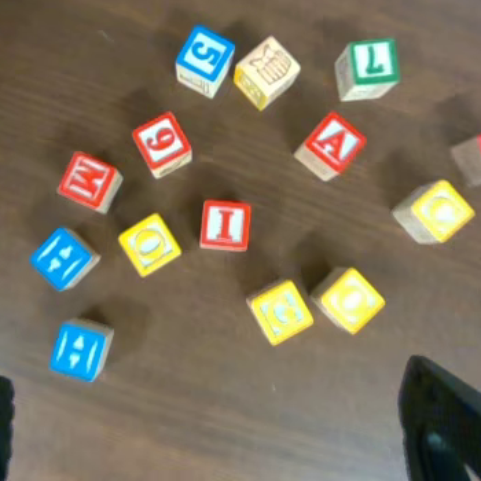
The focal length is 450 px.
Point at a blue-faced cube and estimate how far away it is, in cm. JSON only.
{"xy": [63, 259], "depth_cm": 28.7}
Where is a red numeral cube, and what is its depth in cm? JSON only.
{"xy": [165, 149], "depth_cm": 29.0}
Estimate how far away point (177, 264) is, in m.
0.32
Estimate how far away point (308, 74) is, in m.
0.32
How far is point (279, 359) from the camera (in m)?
0.31
